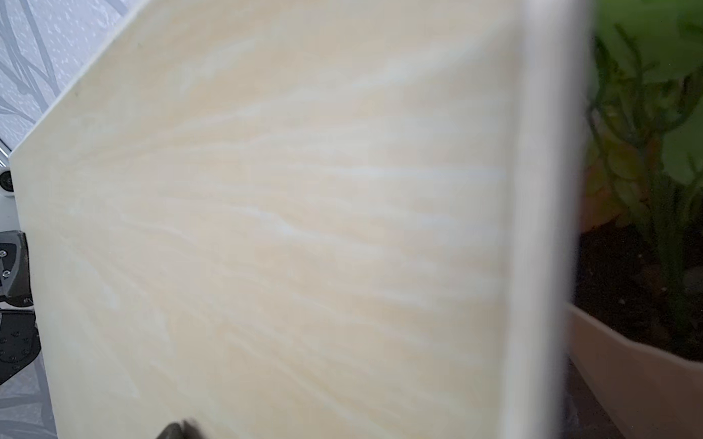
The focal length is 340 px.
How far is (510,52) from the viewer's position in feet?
0.13

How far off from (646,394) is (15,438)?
40.24 inches

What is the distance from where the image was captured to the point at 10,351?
34.3 centimetres

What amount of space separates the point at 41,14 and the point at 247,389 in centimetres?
67.6

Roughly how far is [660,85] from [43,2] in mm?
683

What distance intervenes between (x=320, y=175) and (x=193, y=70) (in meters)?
0.04

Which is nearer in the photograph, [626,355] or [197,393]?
[197,393]

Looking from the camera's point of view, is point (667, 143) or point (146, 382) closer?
point (146, 382)

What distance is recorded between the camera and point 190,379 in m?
0.08

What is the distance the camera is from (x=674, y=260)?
0.21 meters

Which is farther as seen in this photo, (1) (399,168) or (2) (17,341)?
(2) (17,341)

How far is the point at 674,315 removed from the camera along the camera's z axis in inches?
8.30

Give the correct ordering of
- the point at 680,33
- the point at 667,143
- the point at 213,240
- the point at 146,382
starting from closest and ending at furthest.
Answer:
the point at 213,240, the point at 146,382, the point at 680,33, the point at 667,143

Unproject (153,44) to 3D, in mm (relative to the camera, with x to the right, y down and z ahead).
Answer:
(-44, -36, 72)

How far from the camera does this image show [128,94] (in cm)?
8.2

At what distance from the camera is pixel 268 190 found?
5.5 cm

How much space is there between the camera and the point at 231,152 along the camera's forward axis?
0.192ft

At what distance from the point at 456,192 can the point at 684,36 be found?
6.00 inches

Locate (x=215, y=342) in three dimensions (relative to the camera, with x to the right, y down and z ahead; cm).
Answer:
(-3.2, 2.7, 7.3)

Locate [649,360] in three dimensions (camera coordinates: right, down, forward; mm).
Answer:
(110, 51, 147)

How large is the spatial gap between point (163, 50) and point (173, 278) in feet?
0.16

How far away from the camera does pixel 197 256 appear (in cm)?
7.1

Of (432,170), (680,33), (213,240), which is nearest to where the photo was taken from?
(432,170)
